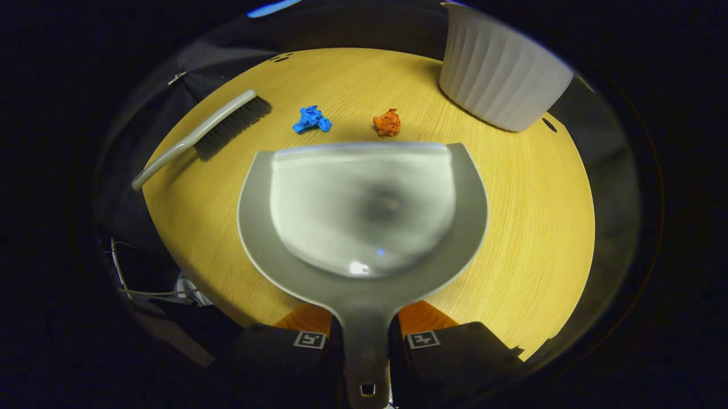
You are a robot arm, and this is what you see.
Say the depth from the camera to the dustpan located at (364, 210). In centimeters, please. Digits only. 15.6
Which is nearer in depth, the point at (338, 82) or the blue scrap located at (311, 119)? blue scrap located at (311, 119)
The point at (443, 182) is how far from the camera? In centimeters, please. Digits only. 15.8
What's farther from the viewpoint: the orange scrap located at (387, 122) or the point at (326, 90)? point at (326, 90)
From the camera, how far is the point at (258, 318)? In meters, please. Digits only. 0.122
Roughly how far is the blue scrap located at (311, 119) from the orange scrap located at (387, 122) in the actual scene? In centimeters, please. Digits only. 8.4
